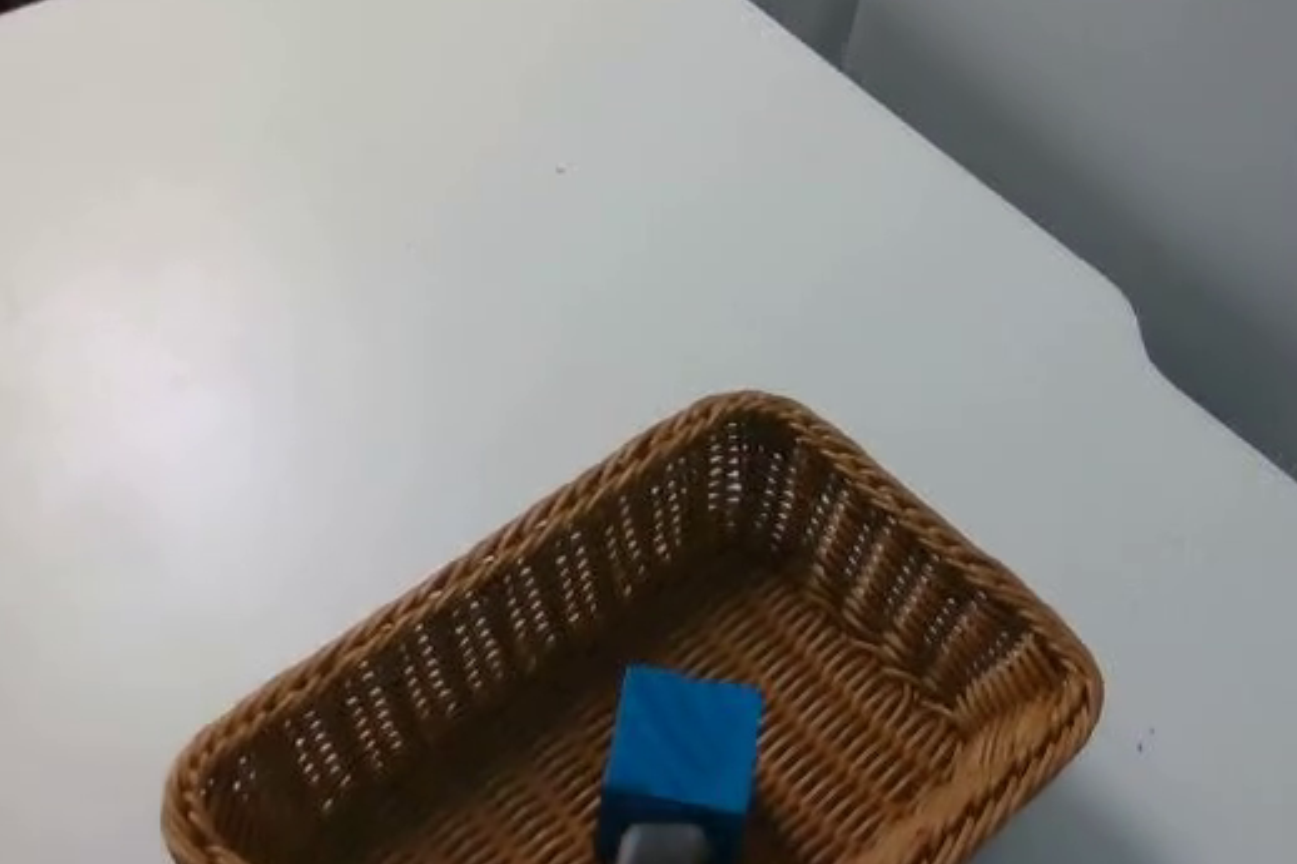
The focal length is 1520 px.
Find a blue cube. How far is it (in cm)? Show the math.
Location: (682, 760)
Edge pixels: (609, 759), (752, 788)
Apparent size = sqrt((752 - 609)**2 + (788 - 759)**2) = 146 px
Physical size ~ 4.9 cm
Depth = focal length * physical size / apparent size = 1520 * 4.9 / 146 = 51.0 cm
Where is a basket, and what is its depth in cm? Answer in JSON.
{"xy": [381, 822], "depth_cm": 55.3}
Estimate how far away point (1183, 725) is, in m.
0.631
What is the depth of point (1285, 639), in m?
0.664
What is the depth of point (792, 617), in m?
0.629
